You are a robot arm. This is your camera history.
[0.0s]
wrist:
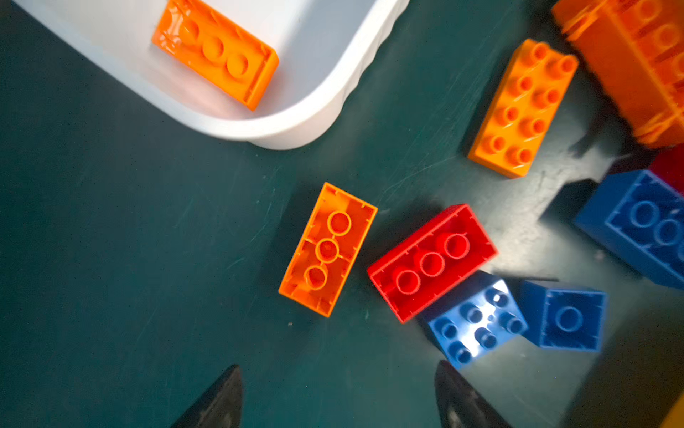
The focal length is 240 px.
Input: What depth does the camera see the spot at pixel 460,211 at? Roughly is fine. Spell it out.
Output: Fourteen centimetres
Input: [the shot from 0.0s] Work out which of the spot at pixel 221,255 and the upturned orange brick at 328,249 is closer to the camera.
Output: The upturned orange brick at 328,249
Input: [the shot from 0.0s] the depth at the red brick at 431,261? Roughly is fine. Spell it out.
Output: Fourteen centimetres
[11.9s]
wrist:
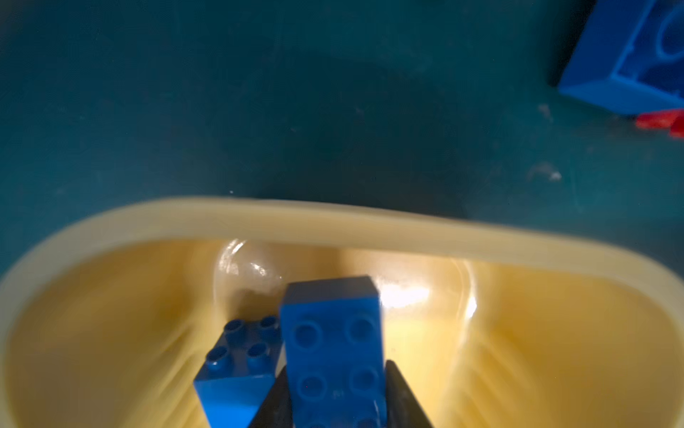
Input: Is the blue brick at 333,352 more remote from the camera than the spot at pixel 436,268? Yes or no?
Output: No
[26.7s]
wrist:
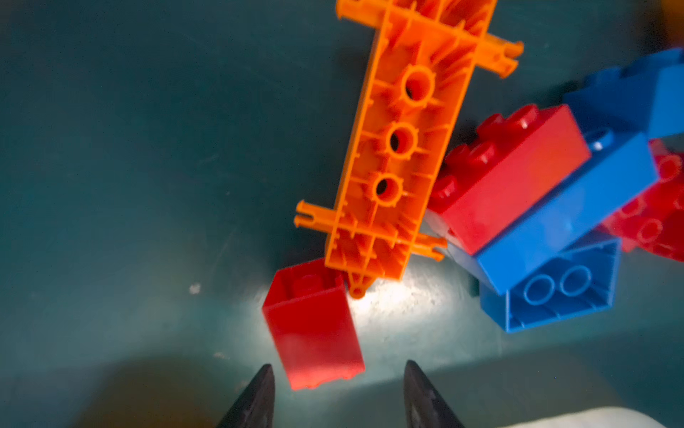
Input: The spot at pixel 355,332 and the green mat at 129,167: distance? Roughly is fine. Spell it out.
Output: Eleven centimetres
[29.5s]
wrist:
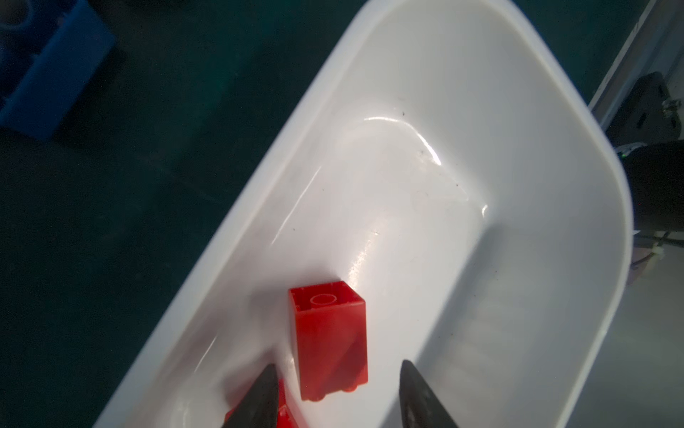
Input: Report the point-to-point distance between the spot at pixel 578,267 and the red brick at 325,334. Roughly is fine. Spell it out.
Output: Thirteen centimetres
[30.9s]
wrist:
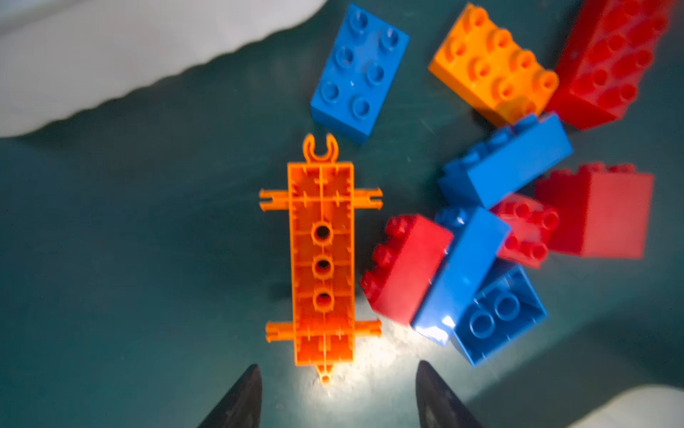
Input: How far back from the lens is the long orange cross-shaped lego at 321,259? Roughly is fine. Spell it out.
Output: Twelve centimetres
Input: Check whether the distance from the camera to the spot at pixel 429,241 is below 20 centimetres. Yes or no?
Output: Yes
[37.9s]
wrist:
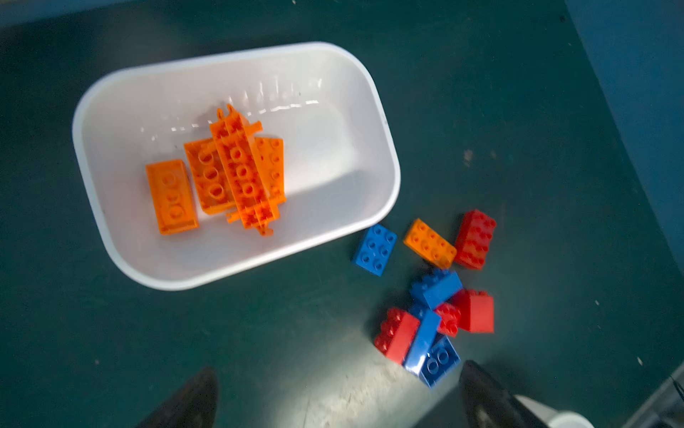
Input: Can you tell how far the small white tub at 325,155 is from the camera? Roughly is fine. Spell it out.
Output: Twenty-eight centimetres
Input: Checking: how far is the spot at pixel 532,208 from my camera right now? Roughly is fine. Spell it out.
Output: Thirty-four centimetres
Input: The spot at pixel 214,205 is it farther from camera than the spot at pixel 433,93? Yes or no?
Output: No
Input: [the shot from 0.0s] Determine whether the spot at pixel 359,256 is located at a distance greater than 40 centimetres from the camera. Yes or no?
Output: No
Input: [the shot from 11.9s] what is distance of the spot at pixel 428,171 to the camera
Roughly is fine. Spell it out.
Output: Ten centimetres
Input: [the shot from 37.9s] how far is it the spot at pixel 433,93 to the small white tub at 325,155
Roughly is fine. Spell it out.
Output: Seventeen centimetres
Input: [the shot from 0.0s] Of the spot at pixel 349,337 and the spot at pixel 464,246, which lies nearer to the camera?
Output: The spot at pixel 464,246
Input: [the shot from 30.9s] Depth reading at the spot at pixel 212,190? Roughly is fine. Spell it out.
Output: Fourteen centimetres
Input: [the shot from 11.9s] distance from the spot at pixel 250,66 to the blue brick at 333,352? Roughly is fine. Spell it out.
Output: Ten centimetres
